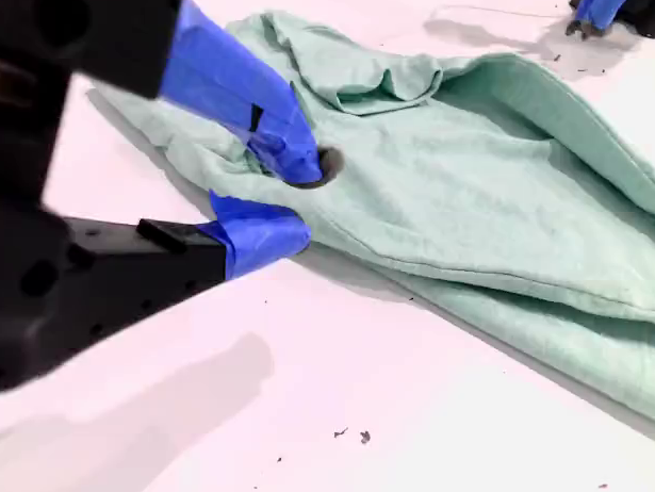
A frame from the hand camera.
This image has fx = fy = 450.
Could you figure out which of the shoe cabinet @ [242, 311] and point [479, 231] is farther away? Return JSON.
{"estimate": null}

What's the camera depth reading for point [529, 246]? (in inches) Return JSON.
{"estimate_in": 8}

